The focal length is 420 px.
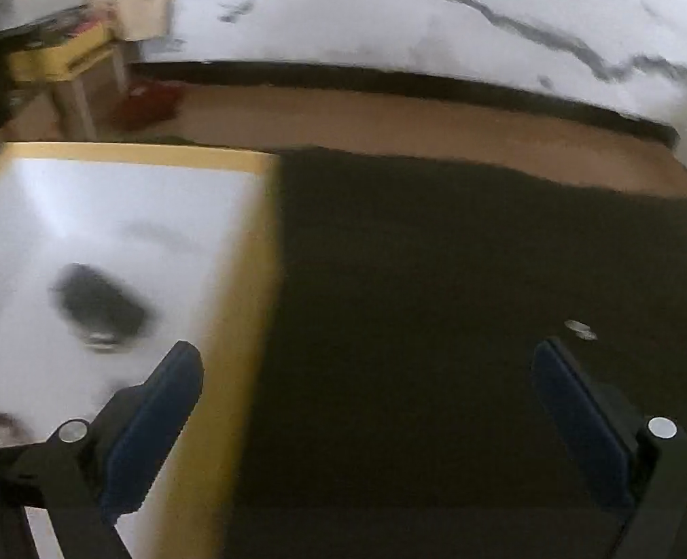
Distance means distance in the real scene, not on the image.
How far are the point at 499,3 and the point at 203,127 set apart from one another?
44.98 inches

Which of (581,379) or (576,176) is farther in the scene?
(576,176)

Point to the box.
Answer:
(233,220)

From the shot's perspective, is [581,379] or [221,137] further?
[221,137]

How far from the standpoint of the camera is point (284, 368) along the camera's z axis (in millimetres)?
281

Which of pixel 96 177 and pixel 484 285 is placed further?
pixel 484 285

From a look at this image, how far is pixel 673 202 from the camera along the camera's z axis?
44.1 cm

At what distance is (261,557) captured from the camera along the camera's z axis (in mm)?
198

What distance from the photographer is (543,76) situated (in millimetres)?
1355

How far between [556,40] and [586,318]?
1433mm

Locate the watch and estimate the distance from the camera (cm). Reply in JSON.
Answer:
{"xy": [100, 305], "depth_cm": 22.9}

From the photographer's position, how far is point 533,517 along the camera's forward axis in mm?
214

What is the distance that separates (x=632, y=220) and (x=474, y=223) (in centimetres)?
21.8

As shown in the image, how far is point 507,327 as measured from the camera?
311mm

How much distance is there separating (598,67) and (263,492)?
5.849 feet

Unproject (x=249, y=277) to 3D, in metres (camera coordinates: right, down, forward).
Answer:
(-0.057, 0.000, 0.246)

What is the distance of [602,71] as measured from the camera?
4.232 ft

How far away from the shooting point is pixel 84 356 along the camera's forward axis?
0.264 meters

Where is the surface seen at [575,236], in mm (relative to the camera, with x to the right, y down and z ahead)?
(239, -38, 382)
